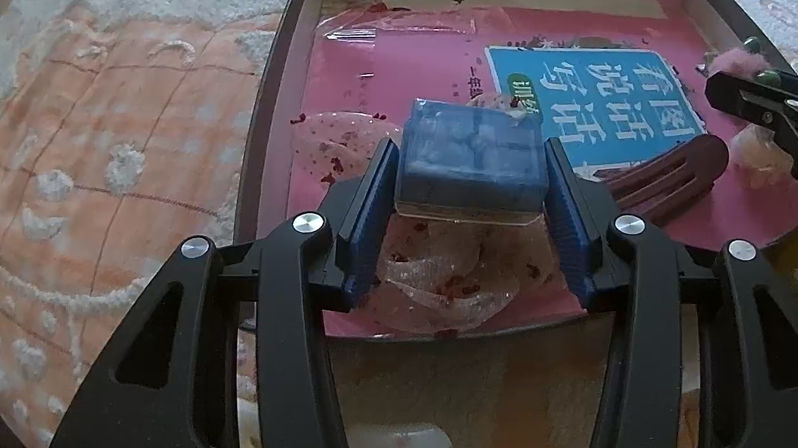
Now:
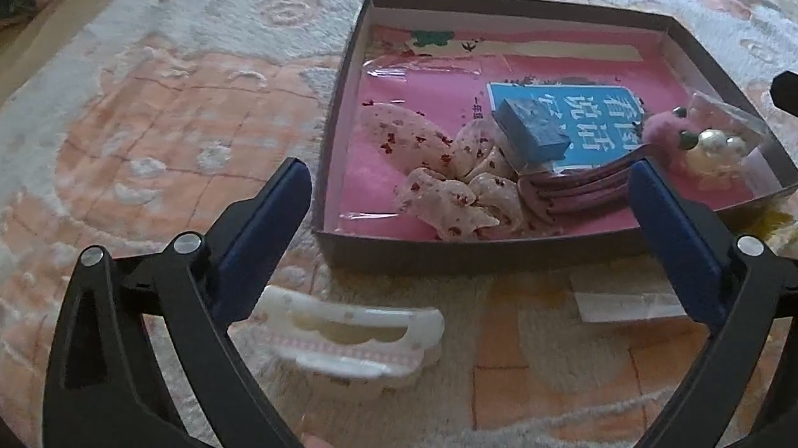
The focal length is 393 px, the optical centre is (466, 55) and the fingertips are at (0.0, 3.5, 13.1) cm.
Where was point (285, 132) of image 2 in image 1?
[212, 128]
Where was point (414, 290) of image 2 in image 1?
[398, 373]
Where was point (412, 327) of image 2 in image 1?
out of view
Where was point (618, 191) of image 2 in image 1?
[674, 198]
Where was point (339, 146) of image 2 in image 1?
[275, 154]
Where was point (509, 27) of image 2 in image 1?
out of view
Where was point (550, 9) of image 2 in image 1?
out of view
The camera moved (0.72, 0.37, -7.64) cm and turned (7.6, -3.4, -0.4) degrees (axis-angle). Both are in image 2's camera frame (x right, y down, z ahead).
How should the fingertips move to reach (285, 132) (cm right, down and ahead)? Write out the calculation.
In image 1: (212, 128)
Lens distortion: too large to triangulate
Depth by eye ≈ 22.8 cm
Right of the camera ≈ -11.5 cm
Down from the camera ≈ 4.9 cm
Offset = (right, down, depth) - fingertips = (-11.5, 4.9, 22.8) - (0.0, 3.5, 13.1) = (-11.5, 1.4, 9.7) cm
Between the fingers? no
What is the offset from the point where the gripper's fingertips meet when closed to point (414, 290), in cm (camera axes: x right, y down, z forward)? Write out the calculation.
In image 1: (398, 373)
Lens distortion: too large to triangulate
Depth by eye ≈ 15.6 cm
Right of the camera ≈ -2.4 cm
Down from the camera ≈ 10.8 cm
Offset = (right, down, depth) - fingertips = (-2.4, 10.8, 15.6) - (0.0, 3.5, 13.1) = (-2.4, 7.3, 2.5) cm
Between the fingers? no
